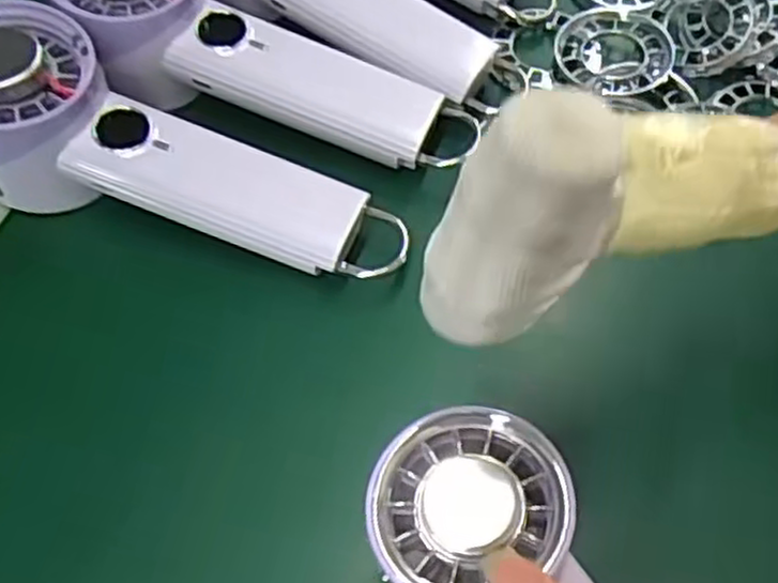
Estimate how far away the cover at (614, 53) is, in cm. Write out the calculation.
Opposite edges: (553, 53), (675, 53)
Actual span: about 6.1 cm
Span in pixels = 675 - 553 = 122 px
Focal length: about 790 px
Distance = focal length * actual span / span in pixels = 790 * 6.1 / 122 = 39.5 cm
